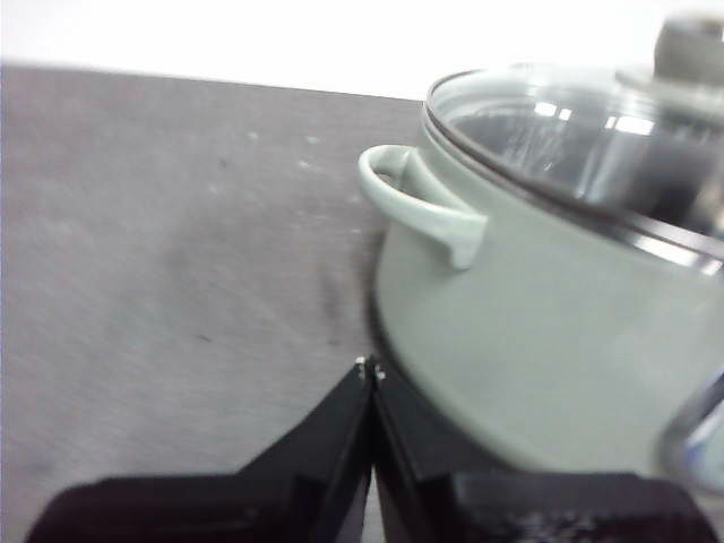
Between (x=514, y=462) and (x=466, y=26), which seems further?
(x=466, y=26)

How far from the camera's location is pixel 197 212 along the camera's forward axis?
1.315ft

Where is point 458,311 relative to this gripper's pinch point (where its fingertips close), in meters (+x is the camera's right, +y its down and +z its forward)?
(0.038, -0.010, 0.090)

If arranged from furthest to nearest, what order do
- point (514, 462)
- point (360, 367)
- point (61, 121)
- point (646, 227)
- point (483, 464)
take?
1. point (61, 121)
2. point (514, 462)
3. point (646, 227)
4. point (360, 367)
5. point (483, 464)

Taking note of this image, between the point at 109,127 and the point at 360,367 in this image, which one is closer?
the point at 360,367

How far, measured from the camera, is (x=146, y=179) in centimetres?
43.3

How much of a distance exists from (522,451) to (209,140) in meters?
0.427

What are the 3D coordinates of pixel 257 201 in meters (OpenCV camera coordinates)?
(-0.095, -0.059, 0.429)

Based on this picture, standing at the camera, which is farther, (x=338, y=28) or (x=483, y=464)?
(x=338, y=28)

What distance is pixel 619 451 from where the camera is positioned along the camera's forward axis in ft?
0.667

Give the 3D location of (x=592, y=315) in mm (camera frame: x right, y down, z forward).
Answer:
(79, 15, 184)

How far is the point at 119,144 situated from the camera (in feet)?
1.574

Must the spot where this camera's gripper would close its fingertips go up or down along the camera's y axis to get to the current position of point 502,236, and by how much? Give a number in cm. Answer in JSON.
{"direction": "up", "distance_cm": 4.0}

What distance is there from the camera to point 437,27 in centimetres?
73.0

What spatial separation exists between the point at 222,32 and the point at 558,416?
660 millimetres

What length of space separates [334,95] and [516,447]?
0.580 metres

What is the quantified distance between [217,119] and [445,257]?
0.435m

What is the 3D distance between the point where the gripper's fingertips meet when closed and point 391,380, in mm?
16

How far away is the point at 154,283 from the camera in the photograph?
1.056 feet

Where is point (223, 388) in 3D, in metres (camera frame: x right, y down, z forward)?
(-0.075, 0.060, 0.263)

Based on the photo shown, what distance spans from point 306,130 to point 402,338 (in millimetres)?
380

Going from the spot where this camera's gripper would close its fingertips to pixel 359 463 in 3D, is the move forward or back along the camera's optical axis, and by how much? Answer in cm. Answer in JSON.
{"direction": "back", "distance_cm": 2.8}

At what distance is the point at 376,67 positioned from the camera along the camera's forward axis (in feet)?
2.449

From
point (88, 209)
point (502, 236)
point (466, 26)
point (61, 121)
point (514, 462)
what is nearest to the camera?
point (502, 236)

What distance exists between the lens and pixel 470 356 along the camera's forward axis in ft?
0.740

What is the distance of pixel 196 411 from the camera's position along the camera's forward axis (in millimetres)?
249

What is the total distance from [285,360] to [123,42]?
0.574 m
